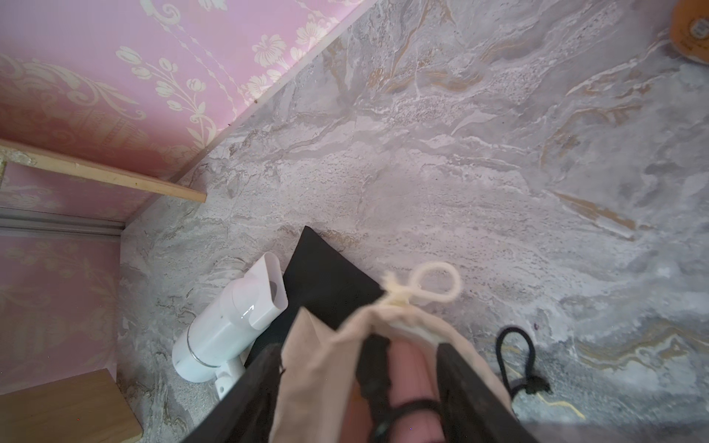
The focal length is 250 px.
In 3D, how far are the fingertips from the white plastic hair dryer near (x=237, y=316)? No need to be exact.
8 in

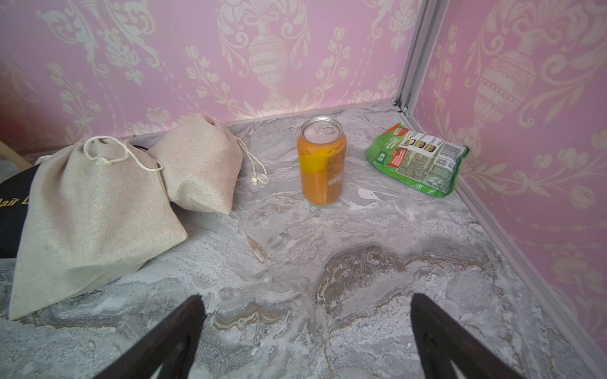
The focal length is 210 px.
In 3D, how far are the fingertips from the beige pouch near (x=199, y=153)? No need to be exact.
12 in

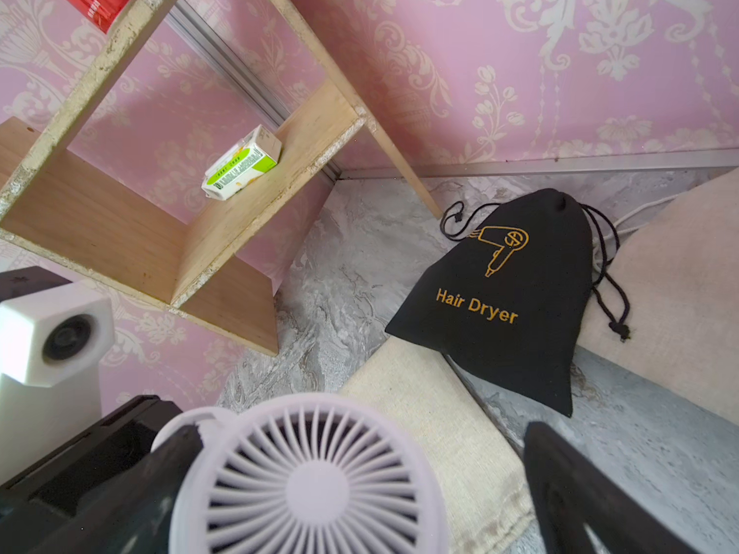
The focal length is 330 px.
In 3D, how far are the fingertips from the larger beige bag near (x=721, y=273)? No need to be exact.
12 in

